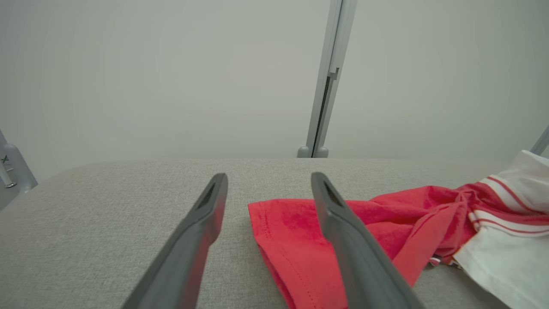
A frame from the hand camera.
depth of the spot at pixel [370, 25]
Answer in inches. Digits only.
22.7
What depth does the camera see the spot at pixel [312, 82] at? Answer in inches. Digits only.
25.6
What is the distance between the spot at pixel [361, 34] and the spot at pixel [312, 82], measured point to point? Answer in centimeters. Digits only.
18.5
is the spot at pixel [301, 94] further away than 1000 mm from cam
no
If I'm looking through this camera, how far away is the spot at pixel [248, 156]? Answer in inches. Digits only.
29.8
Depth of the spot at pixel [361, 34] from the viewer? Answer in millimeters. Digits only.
588
